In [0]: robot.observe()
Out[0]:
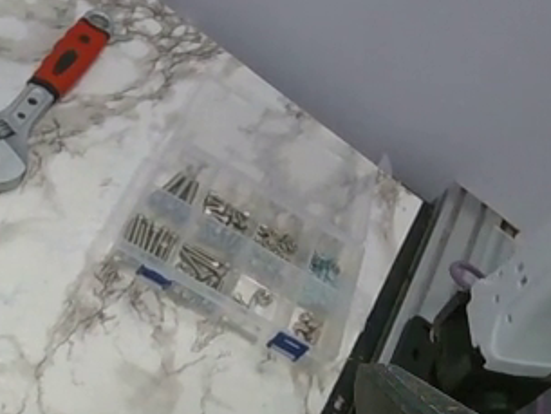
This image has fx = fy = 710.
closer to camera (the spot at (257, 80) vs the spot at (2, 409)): The spot at (2, 409).
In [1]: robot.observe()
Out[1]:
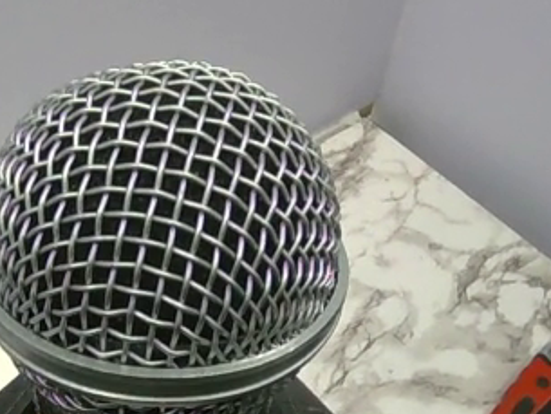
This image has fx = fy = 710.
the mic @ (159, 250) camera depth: 8.3 cm.
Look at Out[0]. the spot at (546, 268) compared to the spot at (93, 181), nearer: The spot at (546, 268).
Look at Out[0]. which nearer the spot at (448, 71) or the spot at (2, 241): The spot at (2, 241).
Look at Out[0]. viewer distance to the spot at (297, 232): 66.7 cm.
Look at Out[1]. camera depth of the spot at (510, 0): 70.9 cm.
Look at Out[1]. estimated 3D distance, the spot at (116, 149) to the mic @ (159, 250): 1.4 cm.
